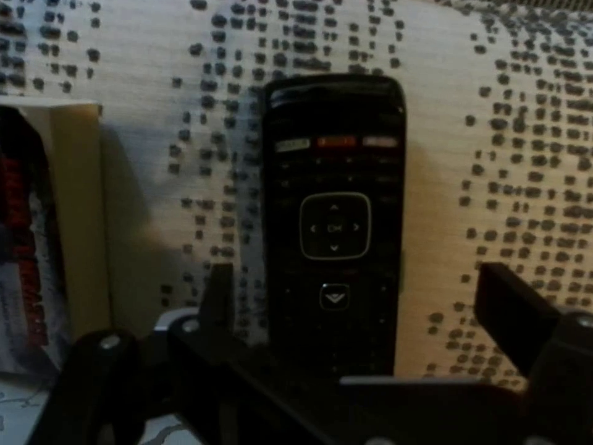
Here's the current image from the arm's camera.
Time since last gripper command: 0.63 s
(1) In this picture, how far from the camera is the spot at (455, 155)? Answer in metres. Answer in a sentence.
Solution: From the lens, the spot at (455, 155) is about 0.193 m away.
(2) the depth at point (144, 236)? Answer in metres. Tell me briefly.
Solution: The camera is separated from point (144, 236) by 0.185 m.
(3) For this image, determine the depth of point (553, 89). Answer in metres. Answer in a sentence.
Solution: Seen from the camera, point (553, 89) lies at a depth of 0.202 m.
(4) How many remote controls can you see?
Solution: Just one.
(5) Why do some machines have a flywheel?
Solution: A flywheel stores rotational energy and helps keep the machine's speed steady.
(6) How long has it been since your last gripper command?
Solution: It has been 0.63 s since my last gripper command.
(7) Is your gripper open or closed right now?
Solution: It is open.
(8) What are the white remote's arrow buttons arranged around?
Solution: The remote is black, not white; its arrows surround a center button.
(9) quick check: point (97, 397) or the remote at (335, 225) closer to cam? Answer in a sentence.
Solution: Comparing how far point (97, 397) and the remote at (335, 225) are from the camera, the nearer is point (97, 397).
